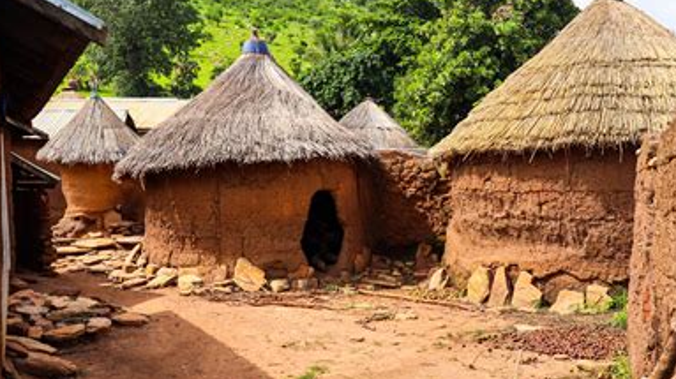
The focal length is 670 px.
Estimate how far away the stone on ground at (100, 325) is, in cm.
740.6
